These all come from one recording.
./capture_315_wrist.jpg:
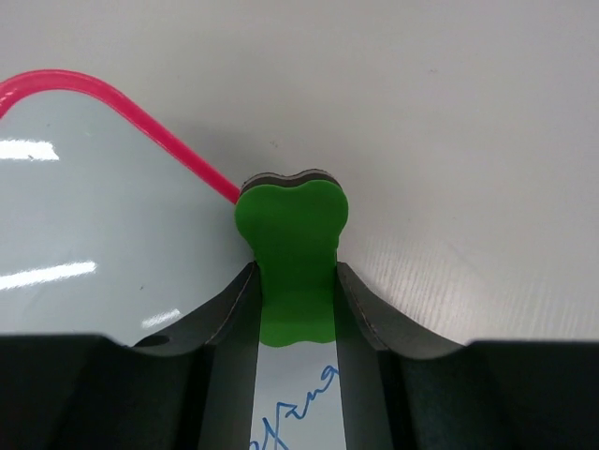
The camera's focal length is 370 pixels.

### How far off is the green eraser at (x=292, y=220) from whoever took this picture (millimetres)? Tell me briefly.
Roughly 141 mm from the viewpoint.

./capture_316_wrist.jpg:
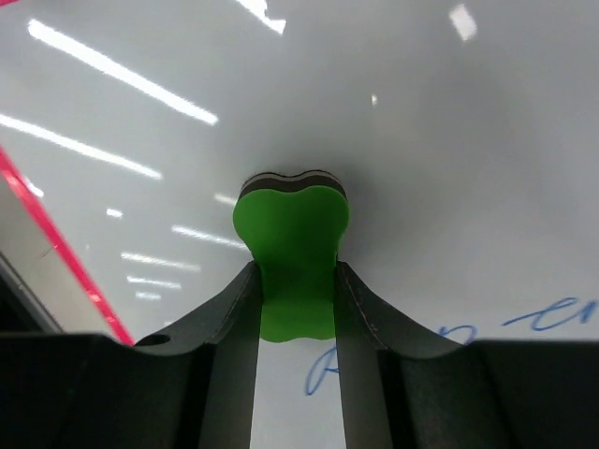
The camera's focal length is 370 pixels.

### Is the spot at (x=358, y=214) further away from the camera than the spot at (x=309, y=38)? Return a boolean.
true

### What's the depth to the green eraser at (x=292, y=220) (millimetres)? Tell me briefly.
I'd say 137 mm.

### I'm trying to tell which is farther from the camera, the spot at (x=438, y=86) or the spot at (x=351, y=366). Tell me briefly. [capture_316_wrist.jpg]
Looks like the spot at (x=438, y=86).

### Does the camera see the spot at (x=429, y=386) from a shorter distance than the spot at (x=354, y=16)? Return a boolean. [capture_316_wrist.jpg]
true

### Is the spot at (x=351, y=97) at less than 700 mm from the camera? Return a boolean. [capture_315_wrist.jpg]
true

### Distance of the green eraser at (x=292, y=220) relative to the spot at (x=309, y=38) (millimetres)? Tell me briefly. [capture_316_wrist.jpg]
Roughly 63 mm.

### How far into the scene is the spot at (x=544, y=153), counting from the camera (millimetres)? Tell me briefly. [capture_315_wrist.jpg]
Its depth is about 265 mm.

